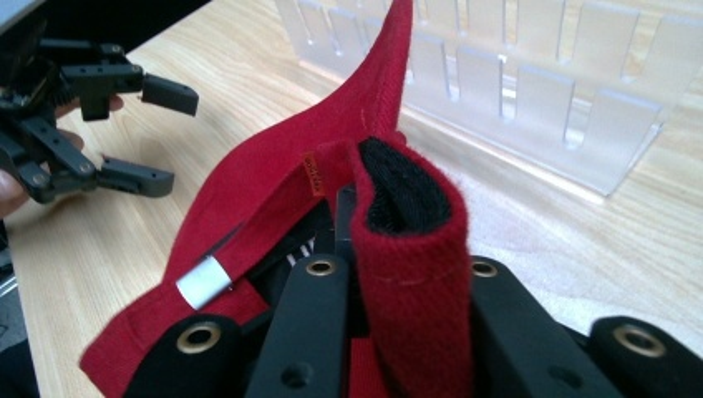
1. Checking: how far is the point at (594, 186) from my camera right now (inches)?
8.2 in
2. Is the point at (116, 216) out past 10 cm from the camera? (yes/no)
Yes
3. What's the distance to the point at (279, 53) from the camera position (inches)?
14.7 in
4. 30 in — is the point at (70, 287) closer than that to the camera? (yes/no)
Yes
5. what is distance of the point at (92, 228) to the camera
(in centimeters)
29.3 cm
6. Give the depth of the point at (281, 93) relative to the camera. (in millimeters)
335 mm
